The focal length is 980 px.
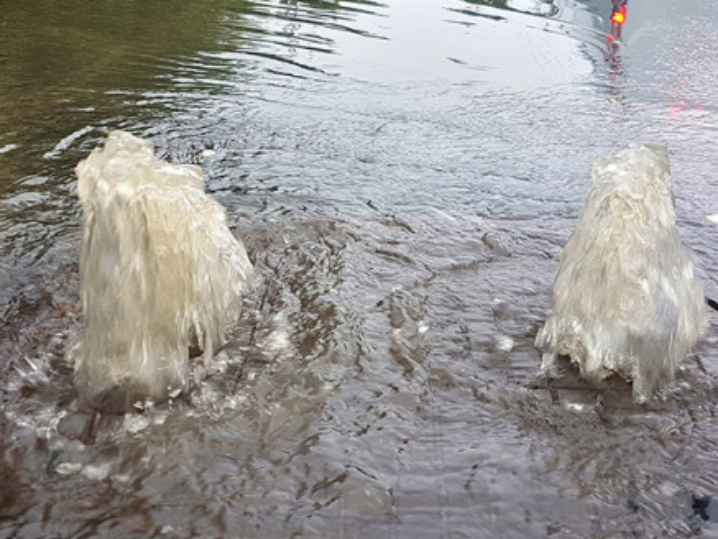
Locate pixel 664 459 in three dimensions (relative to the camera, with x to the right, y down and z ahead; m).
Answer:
(0.63, 0.39, 2.05)

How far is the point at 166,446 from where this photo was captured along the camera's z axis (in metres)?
2.04

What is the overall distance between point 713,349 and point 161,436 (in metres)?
1.34

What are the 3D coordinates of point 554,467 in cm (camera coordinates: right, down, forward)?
(39, 40, 202)

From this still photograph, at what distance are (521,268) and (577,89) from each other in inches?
79.4

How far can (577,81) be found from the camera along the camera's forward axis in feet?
15.4

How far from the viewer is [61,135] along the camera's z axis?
3647 mm

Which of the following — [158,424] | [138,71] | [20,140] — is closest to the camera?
[158,424]

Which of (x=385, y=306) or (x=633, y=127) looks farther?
(x=633, y=127)

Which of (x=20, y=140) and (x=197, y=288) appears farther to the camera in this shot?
(x=20, y=140)

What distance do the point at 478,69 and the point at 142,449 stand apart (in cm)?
333

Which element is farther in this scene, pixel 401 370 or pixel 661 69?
pixel 661 69

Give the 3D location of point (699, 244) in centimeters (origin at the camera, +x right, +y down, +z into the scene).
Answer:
(104, -8, 301)

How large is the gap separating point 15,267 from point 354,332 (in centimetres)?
96

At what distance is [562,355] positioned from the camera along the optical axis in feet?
7.88

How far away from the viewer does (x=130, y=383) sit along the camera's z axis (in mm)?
2176

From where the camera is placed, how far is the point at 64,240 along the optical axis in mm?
2829

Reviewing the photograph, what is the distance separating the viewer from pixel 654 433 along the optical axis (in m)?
2.14

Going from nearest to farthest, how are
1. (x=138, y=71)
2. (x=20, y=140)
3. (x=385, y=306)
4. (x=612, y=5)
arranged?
(x=385, y=306), (x=20, y=140), (x=138, y=71), (x=612, y=5)

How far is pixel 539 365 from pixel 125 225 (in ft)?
3.36

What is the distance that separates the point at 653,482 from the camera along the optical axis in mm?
1985

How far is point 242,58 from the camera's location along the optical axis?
4825mm

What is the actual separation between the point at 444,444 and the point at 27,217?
1571mm
